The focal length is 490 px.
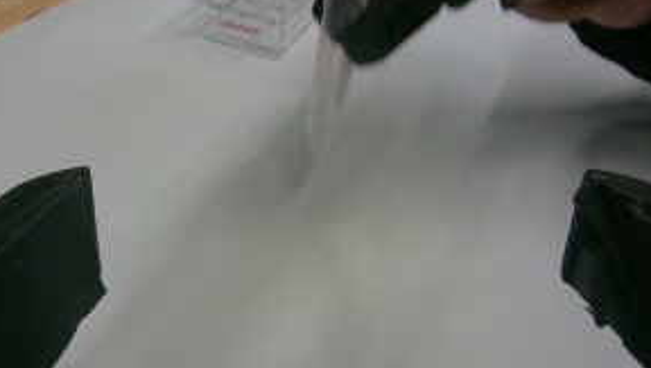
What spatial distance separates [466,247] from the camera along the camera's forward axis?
28.4 centimetres

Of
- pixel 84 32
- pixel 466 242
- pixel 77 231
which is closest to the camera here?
pixel 77 231

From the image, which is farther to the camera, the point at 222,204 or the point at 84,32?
the point at 84,32

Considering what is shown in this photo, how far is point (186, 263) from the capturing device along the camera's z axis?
0.844ft

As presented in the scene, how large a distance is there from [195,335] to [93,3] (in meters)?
0.35

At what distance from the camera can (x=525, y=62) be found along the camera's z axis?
1.397 ft

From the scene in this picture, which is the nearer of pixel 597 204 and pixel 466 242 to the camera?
pixel 597 204

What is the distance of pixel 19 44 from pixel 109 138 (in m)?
0.15

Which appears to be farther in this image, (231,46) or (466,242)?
(231,46)

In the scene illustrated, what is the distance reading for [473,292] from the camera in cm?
26.4

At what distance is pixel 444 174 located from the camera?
323mm

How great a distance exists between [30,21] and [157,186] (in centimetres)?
23.6

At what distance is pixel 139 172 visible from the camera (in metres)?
0.30

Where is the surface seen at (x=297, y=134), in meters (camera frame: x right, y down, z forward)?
(-0.020, -0.034, 0.336)

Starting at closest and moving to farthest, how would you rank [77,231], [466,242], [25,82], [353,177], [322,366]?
[77,231] → [322,366] → [466,242] → [353,177] → [25,82]

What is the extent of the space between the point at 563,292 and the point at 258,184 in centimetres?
17.8

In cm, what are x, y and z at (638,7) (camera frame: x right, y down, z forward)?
(15.1, -8.6, 24.8)

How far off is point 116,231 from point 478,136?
0.25 metres

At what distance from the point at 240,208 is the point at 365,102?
0.447ft

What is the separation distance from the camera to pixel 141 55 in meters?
0.38

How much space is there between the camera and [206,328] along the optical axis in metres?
0.23

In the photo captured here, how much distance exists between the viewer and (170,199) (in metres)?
0.28

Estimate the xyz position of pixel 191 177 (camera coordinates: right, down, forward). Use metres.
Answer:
(-0.084, -0.004, 0.299)
